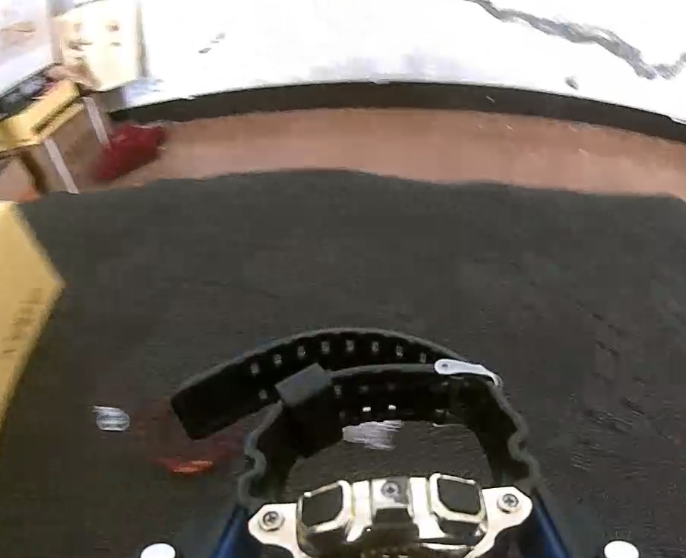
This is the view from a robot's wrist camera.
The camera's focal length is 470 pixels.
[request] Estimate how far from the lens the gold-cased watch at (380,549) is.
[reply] Looks like 0.07 m.
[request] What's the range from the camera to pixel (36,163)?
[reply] Somewhere near 1.21 m.
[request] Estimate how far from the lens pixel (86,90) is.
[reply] Close to 1.32 m.
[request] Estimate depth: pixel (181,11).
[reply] It's about 1.36 m away.
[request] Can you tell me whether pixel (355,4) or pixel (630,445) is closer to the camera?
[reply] I'd say pixel (630,445).
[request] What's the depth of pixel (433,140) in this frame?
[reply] Around 1.37 m.
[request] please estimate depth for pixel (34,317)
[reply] It's roughly 0.36 m from the lens.
